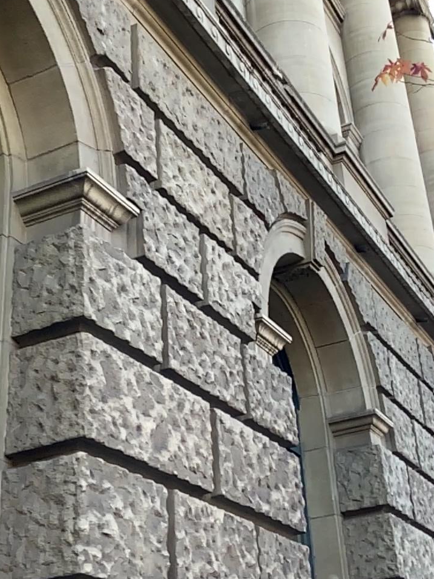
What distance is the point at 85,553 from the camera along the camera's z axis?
3639 mm

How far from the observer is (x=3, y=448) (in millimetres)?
3775

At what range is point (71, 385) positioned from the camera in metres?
3.90

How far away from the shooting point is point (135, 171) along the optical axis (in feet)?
15.7

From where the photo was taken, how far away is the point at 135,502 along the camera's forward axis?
3991 mm

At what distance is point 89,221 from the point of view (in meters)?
4.34

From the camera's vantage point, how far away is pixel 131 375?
4.24 metres

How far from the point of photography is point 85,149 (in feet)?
14.7

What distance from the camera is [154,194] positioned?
4.90m
